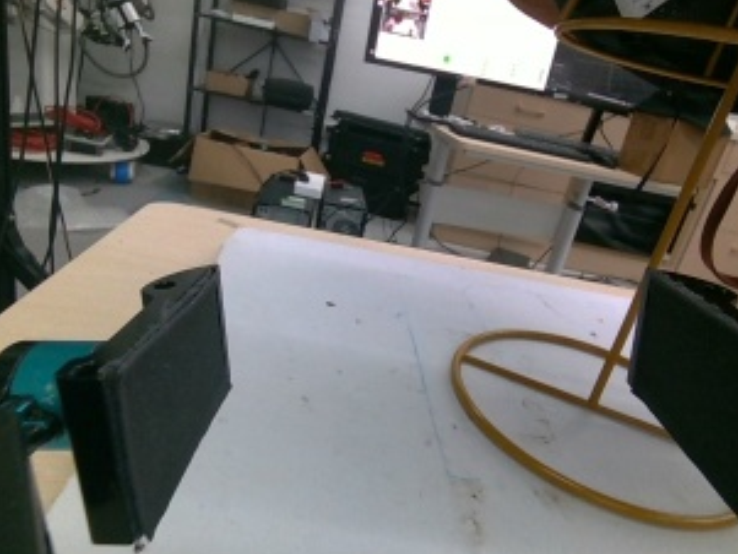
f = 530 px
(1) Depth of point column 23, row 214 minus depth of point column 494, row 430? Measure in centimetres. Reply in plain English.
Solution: It's 178.9 cm farther away.
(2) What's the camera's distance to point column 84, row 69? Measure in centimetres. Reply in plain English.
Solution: 298.6 cm from the camera.
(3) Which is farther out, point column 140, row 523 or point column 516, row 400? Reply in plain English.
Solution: Point column 516, row 400 is further.
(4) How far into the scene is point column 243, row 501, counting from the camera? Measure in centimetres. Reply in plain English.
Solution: 18.7 cm from the camera.
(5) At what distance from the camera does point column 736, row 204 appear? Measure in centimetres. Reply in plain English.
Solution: Around 271.8 cm.
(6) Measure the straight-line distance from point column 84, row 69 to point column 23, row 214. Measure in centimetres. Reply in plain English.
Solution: The distance is about 135.6 cm.
